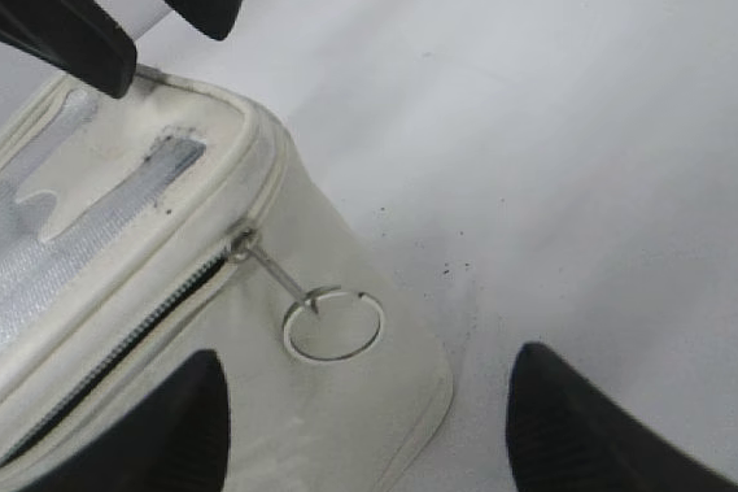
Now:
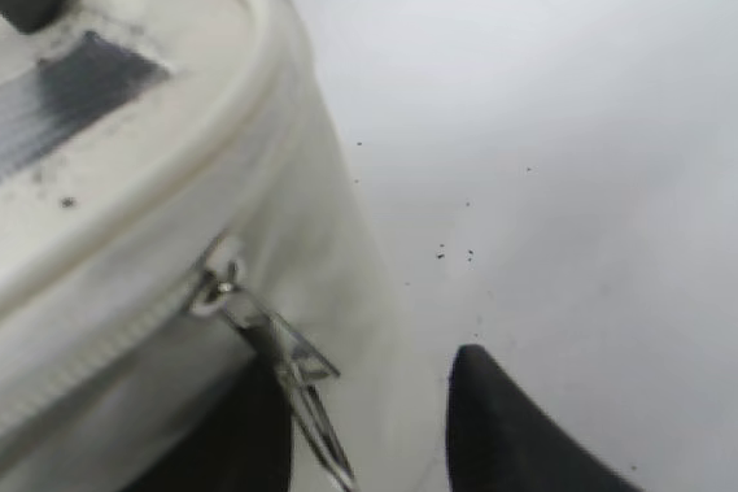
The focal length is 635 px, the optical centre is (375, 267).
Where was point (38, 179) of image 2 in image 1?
[155, 206]
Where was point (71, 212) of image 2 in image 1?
[170, 214]
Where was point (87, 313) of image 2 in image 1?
[180, 254]
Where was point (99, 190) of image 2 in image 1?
[178, 203]
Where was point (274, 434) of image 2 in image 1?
on the gripper
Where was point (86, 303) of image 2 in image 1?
[179, 249]
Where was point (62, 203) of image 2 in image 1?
[166, 212]
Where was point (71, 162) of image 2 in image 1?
[166, 197]
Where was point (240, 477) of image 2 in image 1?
on the gripper
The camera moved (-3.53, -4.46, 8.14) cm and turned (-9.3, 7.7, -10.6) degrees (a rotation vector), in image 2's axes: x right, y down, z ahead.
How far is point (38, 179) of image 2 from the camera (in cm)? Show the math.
Same point in image 1: (155, 206)
Lens distortion: small
Corrected for the turn = (155, 206) rotated by (9.3, -7.7, 10.6) degrees = (71, 41)
Shift in y = 41 - 179 = -138 px
Pixels from centre = 41 - 267 = -226 px
Depth = (focal length * move down - pixels from centre * move ahead) / shift = (635 * (-4.46) - (-226) * 8.14) / (-138) = (-2832.1 - (-1839.64)) / (-138) = -992.46 / (-138) = 7.2 cm
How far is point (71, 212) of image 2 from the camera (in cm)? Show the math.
Same point in image 1: (170, 214)
Lens distortion: small
Corrected for the turn = (170, 214) rotated by (9.3, -7.7, 10.6) degrees = (87, 53)
Shift in y = 53 - 212 = -159 px
Pixels from centre = 53 - 267 = -214 px
Depth = (focal length * move down - pixels from centre * move ahead) / shift = (635 * (-4.46) - (-214) * 8.14) / (-159) = (-2832.1 - (-1741.96)) / (-159) = -1090.14 / (-159) = 6.9 cm
